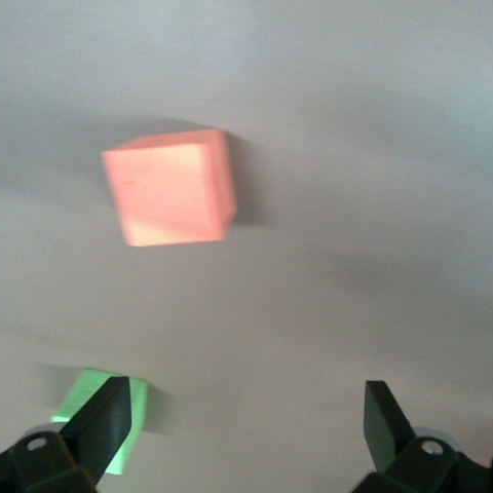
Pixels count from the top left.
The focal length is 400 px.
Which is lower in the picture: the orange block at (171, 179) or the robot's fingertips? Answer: the robot's fingertips
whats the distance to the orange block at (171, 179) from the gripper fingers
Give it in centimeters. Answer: 14.1 cm
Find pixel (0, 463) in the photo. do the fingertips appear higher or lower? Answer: higher
